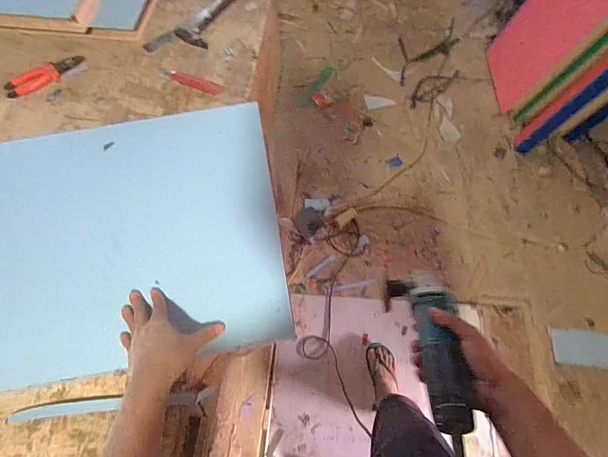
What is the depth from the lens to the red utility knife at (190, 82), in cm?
85.4
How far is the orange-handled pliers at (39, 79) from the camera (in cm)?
87.1
